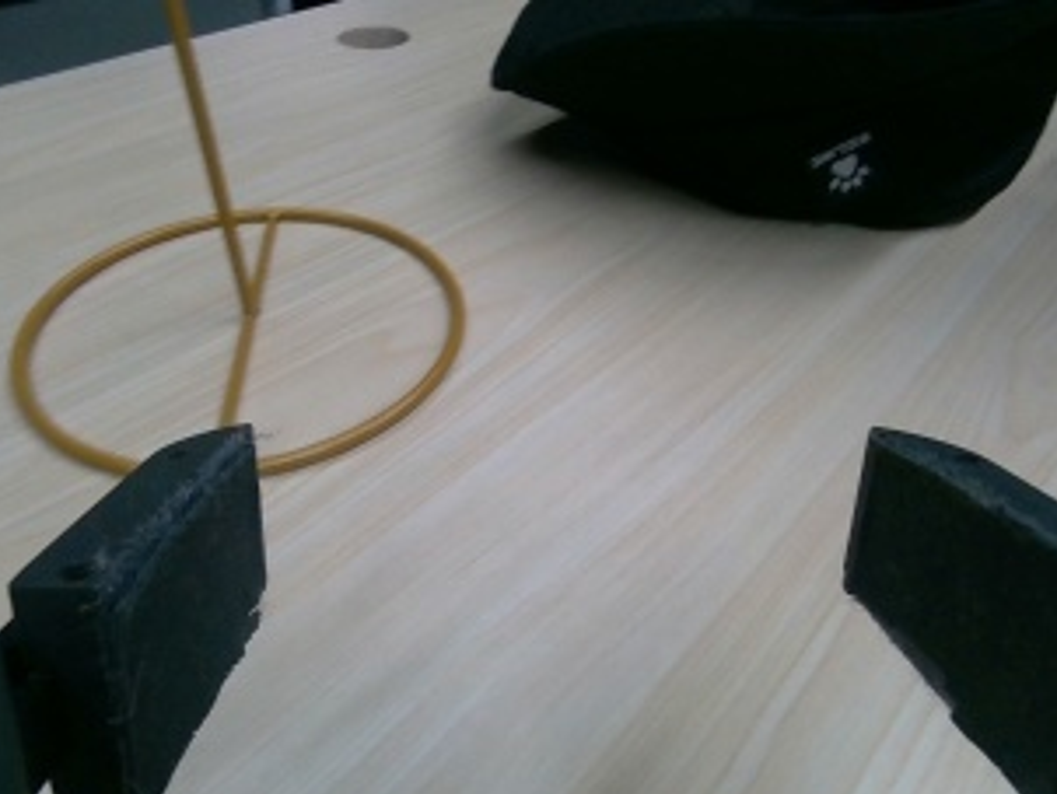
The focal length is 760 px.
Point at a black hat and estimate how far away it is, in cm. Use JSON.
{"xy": [852, 113], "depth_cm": 31.1}
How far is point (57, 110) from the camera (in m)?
0.426
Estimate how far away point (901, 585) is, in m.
0.089
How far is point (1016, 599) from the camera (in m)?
0.073
